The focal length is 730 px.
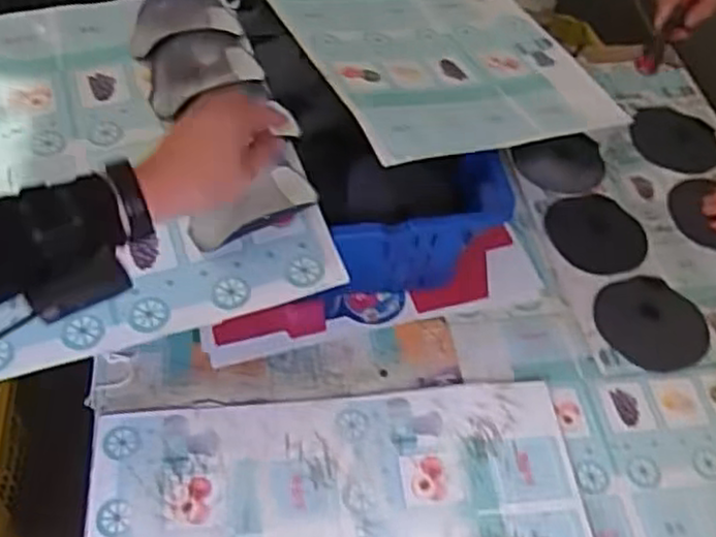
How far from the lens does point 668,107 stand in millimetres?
1293

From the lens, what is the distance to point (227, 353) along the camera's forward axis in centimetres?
91.1

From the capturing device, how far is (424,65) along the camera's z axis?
991 mm

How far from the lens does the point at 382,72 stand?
949mm

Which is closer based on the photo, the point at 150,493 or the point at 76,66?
the point at 150,493

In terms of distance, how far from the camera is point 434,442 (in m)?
0.857

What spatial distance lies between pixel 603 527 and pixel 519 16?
747mm

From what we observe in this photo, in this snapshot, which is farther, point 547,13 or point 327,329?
point 547,13

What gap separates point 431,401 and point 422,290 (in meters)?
0.167

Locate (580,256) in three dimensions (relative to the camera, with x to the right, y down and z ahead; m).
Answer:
(0.317, -0.017, 1.048)

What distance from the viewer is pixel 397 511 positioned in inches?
31.77

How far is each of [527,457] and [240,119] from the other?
503 millimetres

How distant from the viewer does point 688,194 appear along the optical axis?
1153 millimetres

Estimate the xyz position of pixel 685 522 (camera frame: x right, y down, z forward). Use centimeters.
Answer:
(37.3, 28.9, 83.7)

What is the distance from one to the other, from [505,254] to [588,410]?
9.92 inches

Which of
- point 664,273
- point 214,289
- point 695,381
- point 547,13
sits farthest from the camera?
point 547,13

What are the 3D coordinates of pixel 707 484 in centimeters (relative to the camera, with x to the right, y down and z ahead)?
(41.2, 25.5, 86.7)

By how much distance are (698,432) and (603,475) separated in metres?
0.146

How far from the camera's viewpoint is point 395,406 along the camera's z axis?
34.86 inches

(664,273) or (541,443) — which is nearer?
(541,443)

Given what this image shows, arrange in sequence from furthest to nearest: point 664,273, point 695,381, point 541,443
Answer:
point 664,273 > point 695,381 > point 541,443

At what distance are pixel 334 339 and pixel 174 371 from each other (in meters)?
0.204

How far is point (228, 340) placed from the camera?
0.932 metres
